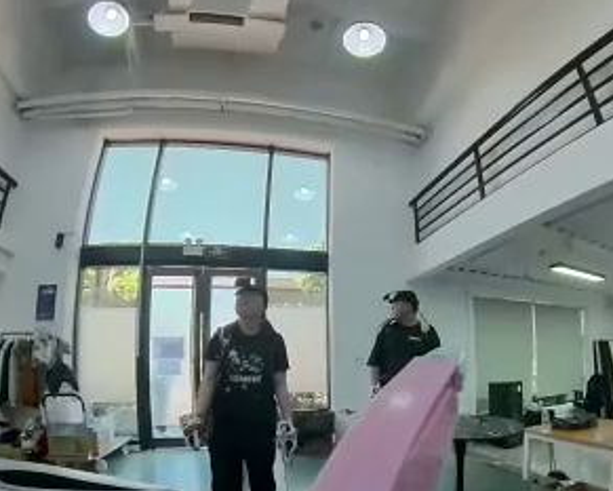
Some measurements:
Query: Can you tell how far point 508,76 is from the camera?
Result: Looks like 2.82 metres.
Query: Depth difference? point 222,163 vs. point 458,460.
Result: Point 222,163 sits 3.21 metres further back.
Query: How far would I have to move to get from point 458,460 to point 357,180 in a straight line?
Result: ~3.75 metres
